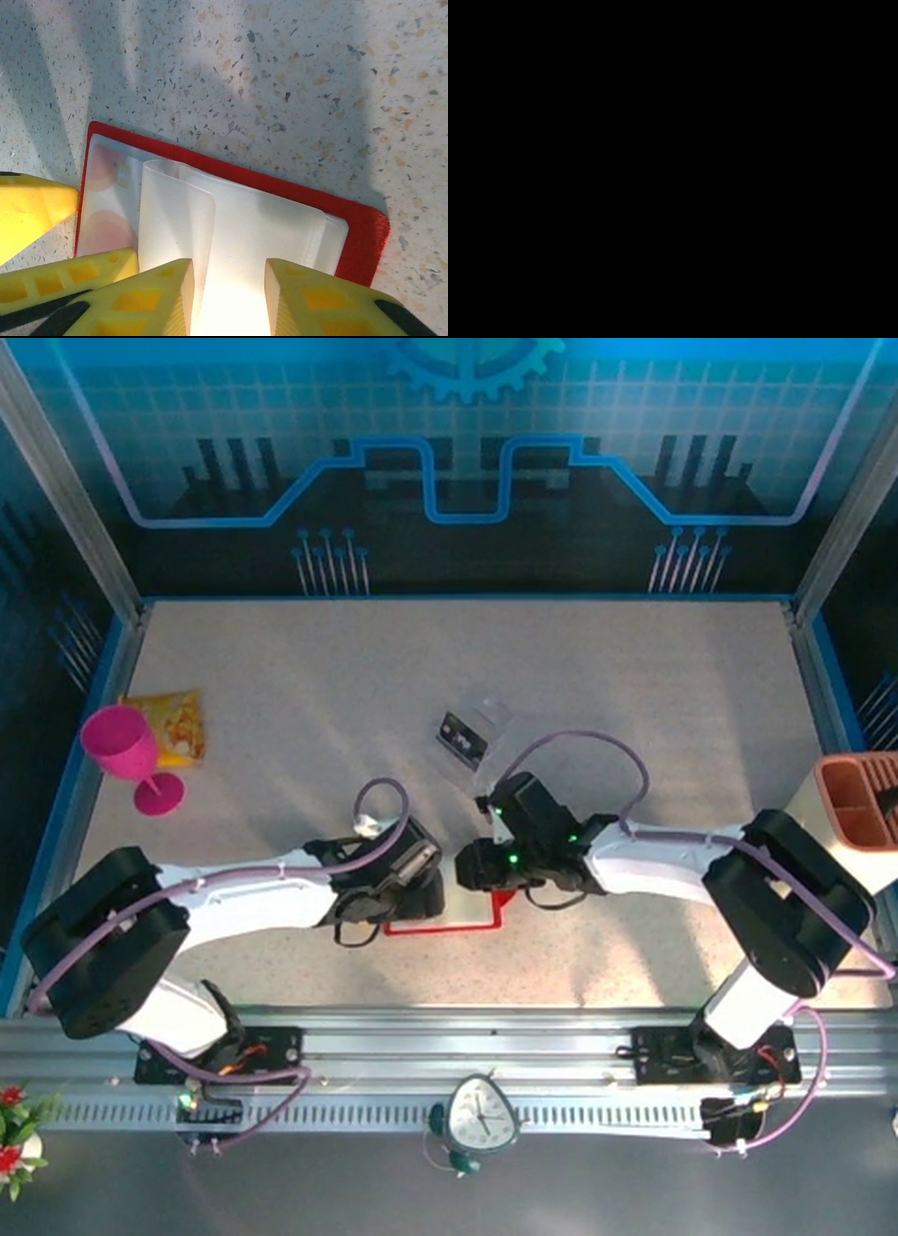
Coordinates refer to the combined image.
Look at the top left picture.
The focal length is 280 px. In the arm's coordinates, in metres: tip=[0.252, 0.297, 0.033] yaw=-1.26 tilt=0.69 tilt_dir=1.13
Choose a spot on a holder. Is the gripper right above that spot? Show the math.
Holder: at (360, 231)
Where the gripper would land: (252, 257)
Offset right in the picture ≈ 0.039 m
Offset up in the picture ≈ 0.014 m
Picture right, in the arm's axes = (cos(yaw), sin(yaw)) = (cos(-1.26), sin(-1.26)) = (0.306, -0.952)
Picture up, in the arm's axes = (-sin(yaw), cos(yaw)) = (0.952, 0.306)
Move = offset right × picture right + offset up × picture up = 0.039 × (0.306, -0.952) + 0.014 × (0.952, 0.306) = (0.025, -0.033) m
New position = tip + move = (0.252, 0.297) + (0.025, -0.033) = (0.277, 0.264) m
Distance to move = √(0.025² + (-0.033)²) = 0.041 m
Lined up (within 0.02 m)? 0.041 ≥ 0.02, so no
